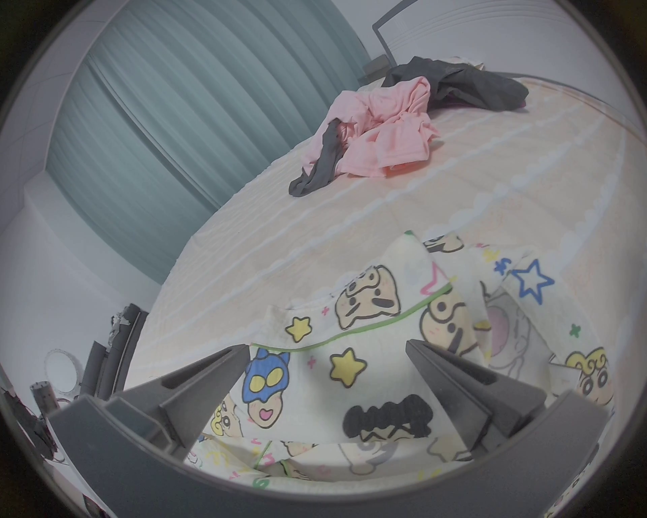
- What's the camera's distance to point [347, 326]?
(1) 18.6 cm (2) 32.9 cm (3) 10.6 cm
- (3) 10.6 cm
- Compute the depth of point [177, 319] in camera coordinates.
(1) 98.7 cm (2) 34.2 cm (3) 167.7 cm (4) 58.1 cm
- (2) 34.2 cm
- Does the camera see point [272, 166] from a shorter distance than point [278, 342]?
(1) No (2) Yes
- (1) No
